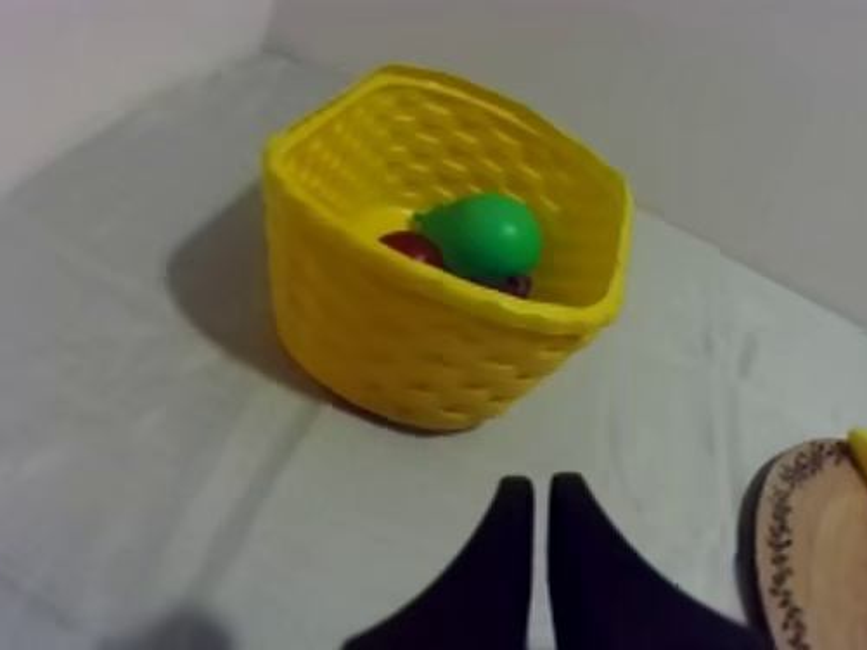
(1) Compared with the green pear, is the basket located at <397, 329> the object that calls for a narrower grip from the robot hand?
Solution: no
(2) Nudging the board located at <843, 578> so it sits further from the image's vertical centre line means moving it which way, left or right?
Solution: right
